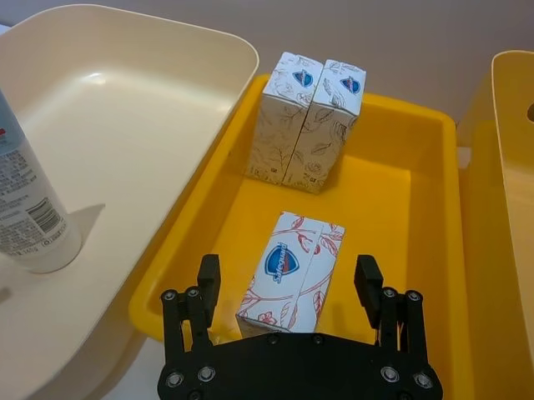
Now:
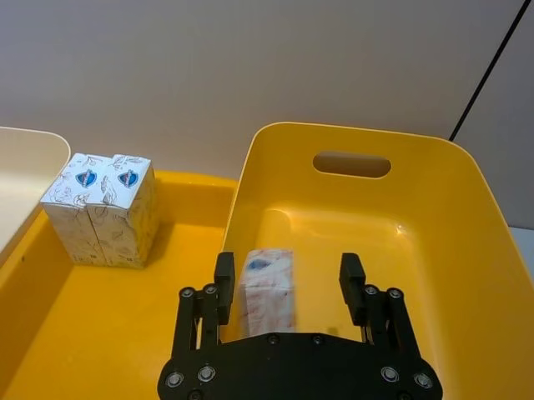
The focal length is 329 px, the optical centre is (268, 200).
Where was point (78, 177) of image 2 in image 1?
[294, 75]
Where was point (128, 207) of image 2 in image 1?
[357, 114]
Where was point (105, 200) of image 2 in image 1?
[334, 102]
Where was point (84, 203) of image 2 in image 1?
[308, 103]
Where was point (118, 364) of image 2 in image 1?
hidden
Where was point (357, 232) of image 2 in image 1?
out of view
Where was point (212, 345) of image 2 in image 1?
on the gripper
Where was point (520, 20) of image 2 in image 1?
out of view
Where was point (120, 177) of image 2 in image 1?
[343, 81]
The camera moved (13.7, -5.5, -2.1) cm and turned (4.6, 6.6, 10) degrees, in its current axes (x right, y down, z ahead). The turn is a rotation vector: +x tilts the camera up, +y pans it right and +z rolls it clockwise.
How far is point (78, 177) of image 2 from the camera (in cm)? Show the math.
In image 1: (294, 75)
Lens distortion: small
With the camera's turn undone = (294, 75) rotated by (-4.6, -6.6, -10) degrees = (237, 105)
Parallax in x = 237 − 78 = 159 px
Pixels from centre = 237 − 268 = -31 px
Depth = (focal length × move right − pixels from centre × move ahead) / parallax = (329 × 13.7 − (-31) × (-2.1)) / 159 = (4507.3 − 65.1) / 159 = 4442.2 / 159 = 27.9 cm
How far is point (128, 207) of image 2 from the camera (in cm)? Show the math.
In image 1: (357, 114)
Lens distortion: small
With the camera's turn undone = (357, 114) rotated by (-4.6, -6.6, -10) degrees = (303, 133)
Parallax in x = 303 − 128 = 175 px
Pixels from centre = 303 − 268 = 35 px
Depth = (focal length × move right − pixels from centre × move ahead) / parallax = (329 × 13.7 − 35 × (-2.1)) / 175 = (4507.3 − (-73.5)) / 175 = 4580.8 / 175 = 26.2 cm
